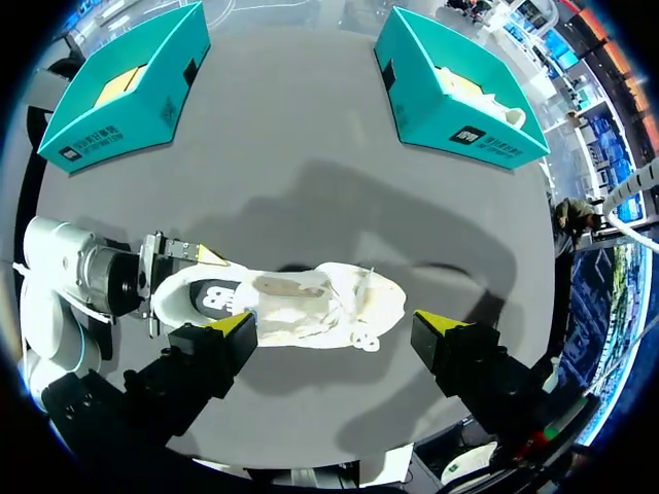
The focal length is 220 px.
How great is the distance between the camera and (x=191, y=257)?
21.3 centimetres

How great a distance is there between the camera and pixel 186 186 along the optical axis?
26.7cm

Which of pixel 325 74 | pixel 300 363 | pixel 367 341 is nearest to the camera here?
pixel 367 341

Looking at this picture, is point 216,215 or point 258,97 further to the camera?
point 258,97

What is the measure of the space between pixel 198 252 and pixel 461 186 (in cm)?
44.5

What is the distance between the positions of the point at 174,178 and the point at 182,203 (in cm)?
4.7

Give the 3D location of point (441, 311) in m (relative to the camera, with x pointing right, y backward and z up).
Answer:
(0.181, -0.324, -0.126)

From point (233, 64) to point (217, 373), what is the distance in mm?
497

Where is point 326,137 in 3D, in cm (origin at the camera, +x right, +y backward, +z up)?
(-1.2, -32.0, 15.8)

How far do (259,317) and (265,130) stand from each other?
0.27m

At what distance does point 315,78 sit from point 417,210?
307mm

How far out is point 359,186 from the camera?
32.0 centimetres

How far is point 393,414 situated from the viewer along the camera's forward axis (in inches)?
11.15

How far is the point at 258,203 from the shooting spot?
0.944 ft

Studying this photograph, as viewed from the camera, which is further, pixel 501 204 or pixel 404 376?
pixel 501 204

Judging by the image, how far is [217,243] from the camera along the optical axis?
26.9 cm

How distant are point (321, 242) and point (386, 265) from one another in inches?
3.97

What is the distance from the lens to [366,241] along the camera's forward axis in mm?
311

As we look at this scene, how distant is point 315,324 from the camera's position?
0.662ft

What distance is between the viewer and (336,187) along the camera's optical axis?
0.31 metres

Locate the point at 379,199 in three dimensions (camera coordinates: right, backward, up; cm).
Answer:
(6.8, -32.4, 5.8)

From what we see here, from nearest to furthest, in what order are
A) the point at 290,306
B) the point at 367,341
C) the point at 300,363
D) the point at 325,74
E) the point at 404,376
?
the point at 290,306 → the point at 367,341 → the point at 300,363 → the point at 404,376 → the point at 325,74
